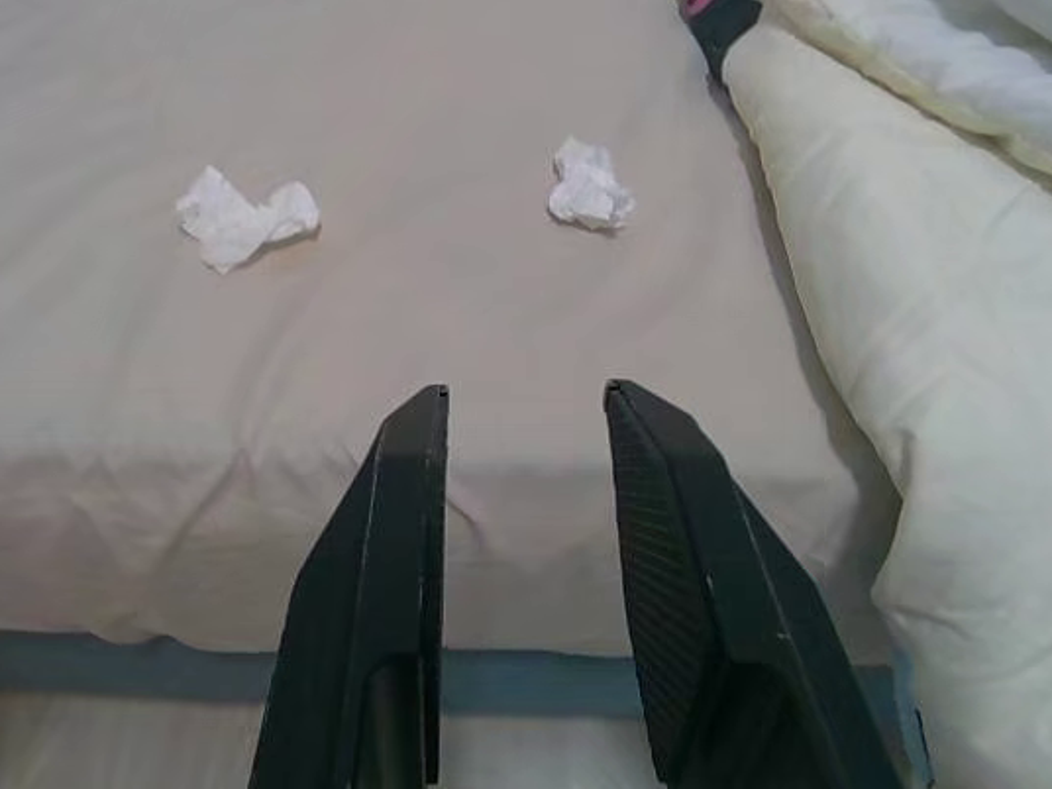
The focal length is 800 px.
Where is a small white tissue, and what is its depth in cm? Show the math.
Pixel: (589, 199)
Edge pixels: (558, 177), (632, 197)
Span in the image = sqrt((632 - 558)^2 + (197 - 177)^2) = 77 px
Physical span: about 3.9 cm
Depth = focal length * physical span / span in the image = 800 * 3.9 / 77 = 40.5 cm
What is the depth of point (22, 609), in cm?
42.9
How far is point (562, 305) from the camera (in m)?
0.36
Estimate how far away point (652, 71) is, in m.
0.48
